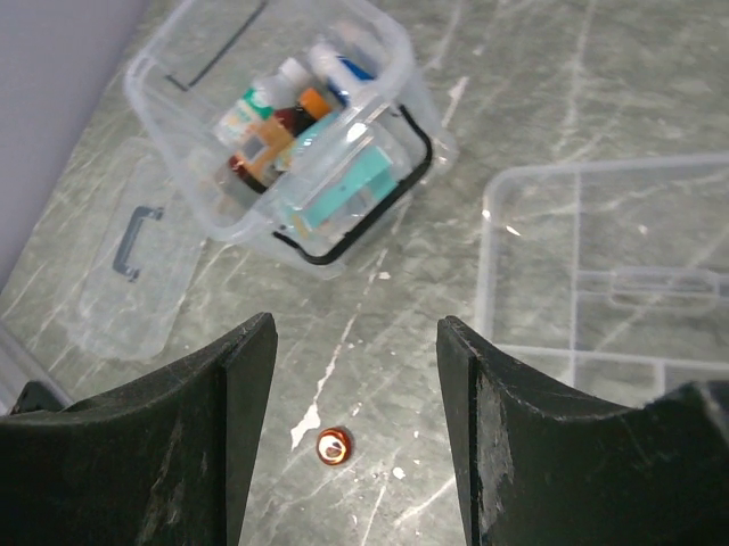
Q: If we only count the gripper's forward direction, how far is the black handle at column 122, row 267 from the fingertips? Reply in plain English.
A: In the pointing direction, the distance still to close between the jaws and the black handle at column 122, row 267 is 23.0 centimetres.
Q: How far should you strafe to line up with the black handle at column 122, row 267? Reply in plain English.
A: For the fingers to line up with the black handle at column 122, row 267, the hand should shift 27.4 centimetres to the left.
